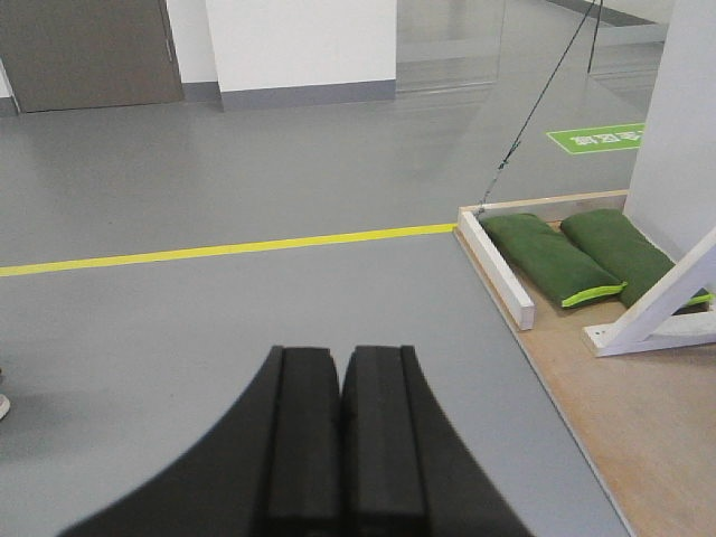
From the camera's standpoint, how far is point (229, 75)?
2.913m

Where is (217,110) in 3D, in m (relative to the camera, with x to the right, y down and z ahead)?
(-0.690, -0.733, 3.030)

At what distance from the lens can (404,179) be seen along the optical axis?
7.237ft

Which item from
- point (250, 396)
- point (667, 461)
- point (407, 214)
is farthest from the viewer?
point (407, 214)

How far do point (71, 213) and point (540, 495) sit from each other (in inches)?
72.96

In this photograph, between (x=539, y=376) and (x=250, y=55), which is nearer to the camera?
(x=539, y=376)

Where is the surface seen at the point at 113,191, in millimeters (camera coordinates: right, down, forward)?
(-928, -210, 2239)

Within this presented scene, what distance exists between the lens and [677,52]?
1.490 metres

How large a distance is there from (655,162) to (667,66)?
0.902 ft

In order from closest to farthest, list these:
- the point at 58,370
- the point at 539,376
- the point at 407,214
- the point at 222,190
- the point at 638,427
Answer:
the point at 638,427
the point at 539,376
the point at 58,370
the point at 407,214
the point at 222,190

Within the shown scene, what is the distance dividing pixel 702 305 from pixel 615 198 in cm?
50.0

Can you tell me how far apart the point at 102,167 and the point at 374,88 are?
1.454 m

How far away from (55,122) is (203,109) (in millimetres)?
781

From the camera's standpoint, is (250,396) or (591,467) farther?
(591,467)

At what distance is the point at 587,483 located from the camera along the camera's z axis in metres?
1.055

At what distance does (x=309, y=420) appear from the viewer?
0.107 meters

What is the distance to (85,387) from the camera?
1334 mm

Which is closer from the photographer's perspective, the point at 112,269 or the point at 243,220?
the point at 112,269

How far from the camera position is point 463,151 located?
240.6 centimetres

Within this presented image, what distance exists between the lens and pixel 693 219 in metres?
1.502

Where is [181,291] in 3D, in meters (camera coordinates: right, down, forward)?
(-0.480, 0.141, 1.640)

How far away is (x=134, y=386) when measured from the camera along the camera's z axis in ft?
4.350

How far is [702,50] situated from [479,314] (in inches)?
34.41
